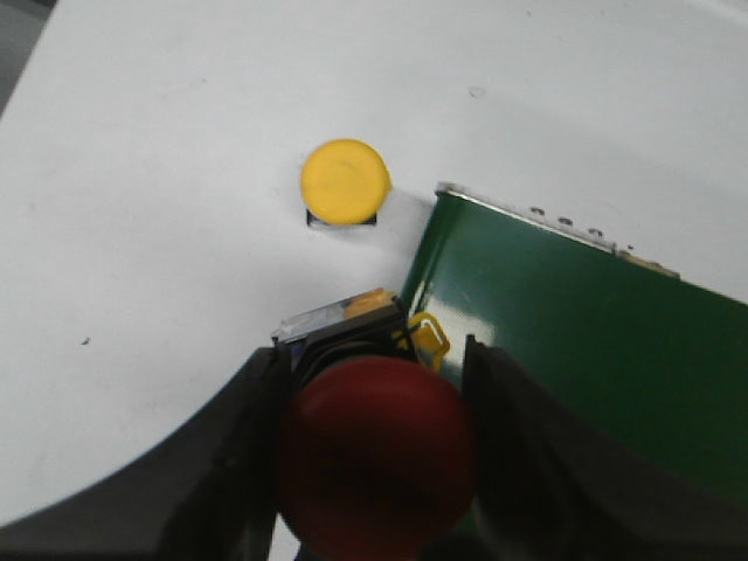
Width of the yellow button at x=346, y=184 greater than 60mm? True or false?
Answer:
false
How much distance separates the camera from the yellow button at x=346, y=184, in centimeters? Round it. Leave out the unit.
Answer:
25
